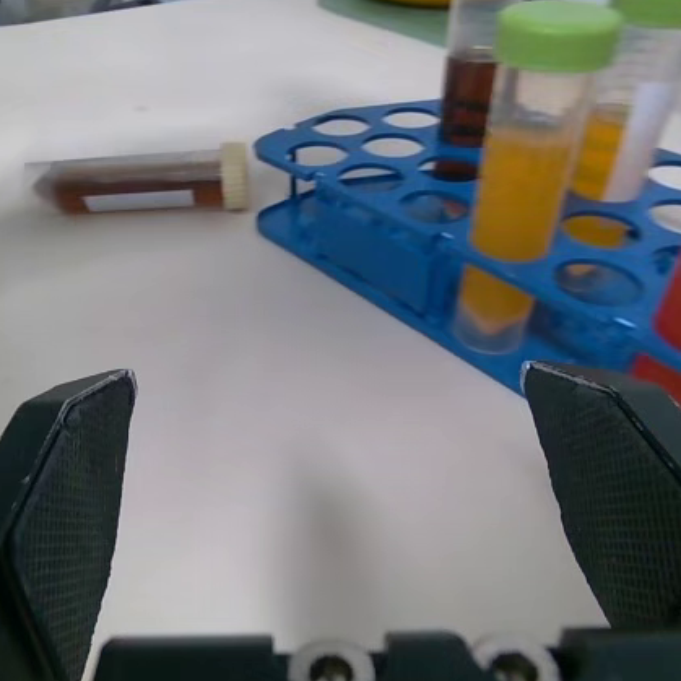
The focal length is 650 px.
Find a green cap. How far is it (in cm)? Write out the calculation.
Position in the image: (556, 36)
Endpoints: (497, 31), (617, 41)
Apparent size = √((617 − 497)² + (41 − 31)²) = 120 px
Physical size ≈ 3.2 cm
Distance = focal length × physical size / apparent size = 650 × 3.2 / 120 = 17.3 cm
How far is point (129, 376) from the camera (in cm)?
10.4
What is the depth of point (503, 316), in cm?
23.6
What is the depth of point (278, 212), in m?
0.331
